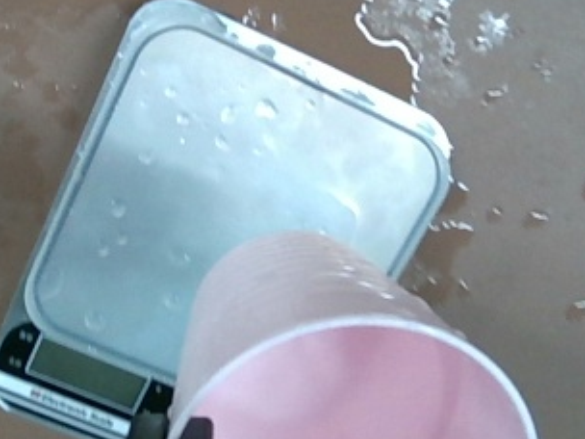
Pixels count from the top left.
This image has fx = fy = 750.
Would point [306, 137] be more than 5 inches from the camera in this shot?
Yes
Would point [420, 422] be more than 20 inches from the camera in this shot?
No
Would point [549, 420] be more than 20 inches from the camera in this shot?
No
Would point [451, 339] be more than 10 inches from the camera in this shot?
No
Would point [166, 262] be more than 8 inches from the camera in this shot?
Yes
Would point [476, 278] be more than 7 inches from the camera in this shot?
Yes
